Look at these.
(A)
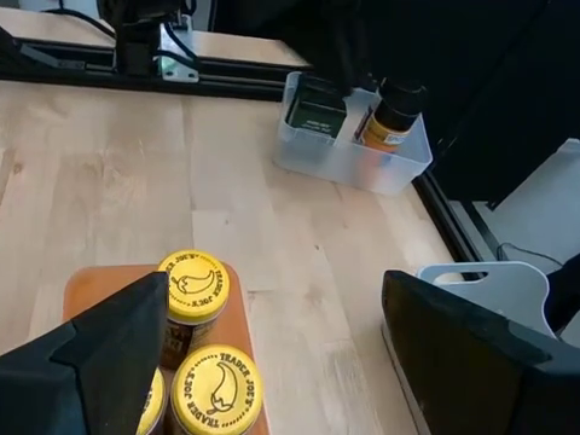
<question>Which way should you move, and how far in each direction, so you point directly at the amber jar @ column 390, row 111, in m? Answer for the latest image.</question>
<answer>right 0.163 meters and up 0.014 meters</answer>
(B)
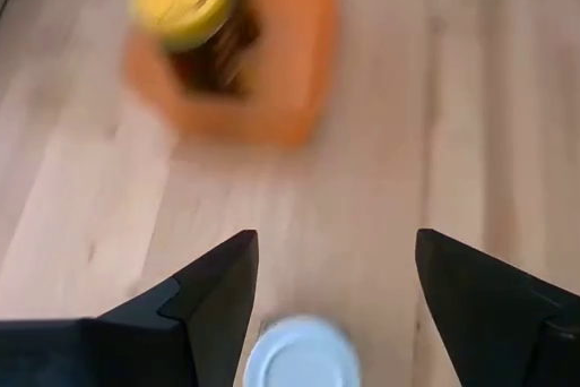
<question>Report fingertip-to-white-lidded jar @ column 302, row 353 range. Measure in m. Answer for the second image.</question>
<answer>0.054 meters</answer>
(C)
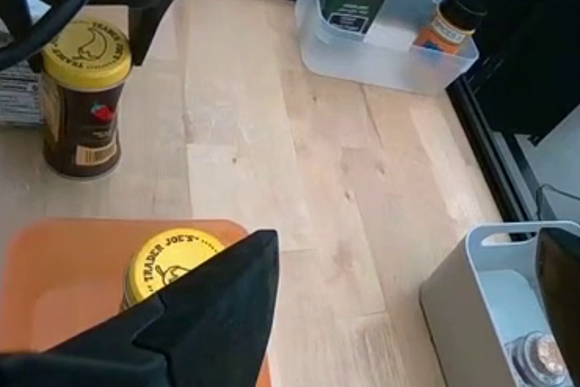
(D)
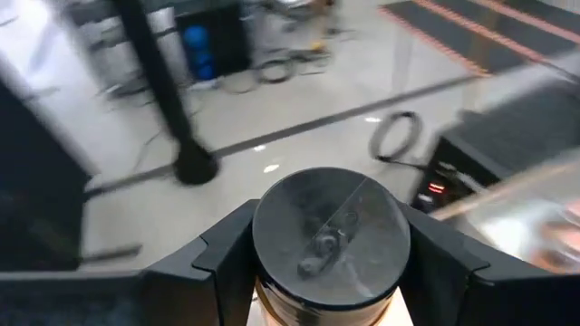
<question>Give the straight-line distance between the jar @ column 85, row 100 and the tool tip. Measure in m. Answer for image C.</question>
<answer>0.256 meters</answer>
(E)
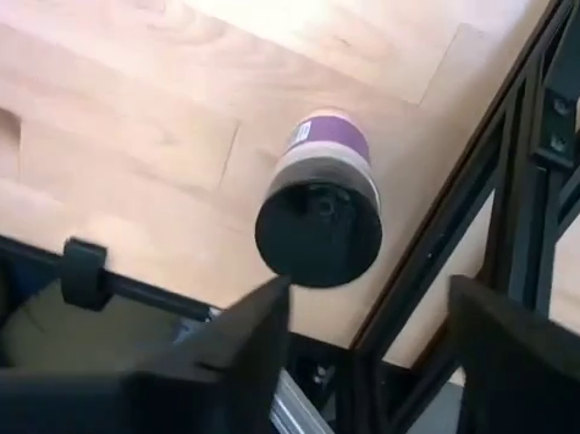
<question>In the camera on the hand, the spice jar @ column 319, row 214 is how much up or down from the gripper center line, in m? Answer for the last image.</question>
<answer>up 0.011 meters</answer>
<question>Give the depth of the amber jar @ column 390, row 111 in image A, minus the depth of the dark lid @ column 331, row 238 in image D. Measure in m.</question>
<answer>0.373 meters</answer>
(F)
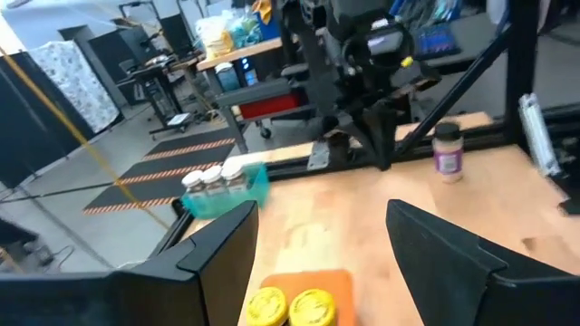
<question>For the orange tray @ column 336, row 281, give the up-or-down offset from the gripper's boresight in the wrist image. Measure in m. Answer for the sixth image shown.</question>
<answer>down 0.211 meters</answer>
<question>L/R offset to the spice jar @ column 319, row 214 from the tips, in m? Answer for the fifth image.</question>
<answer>left 0.015 meters</answer>
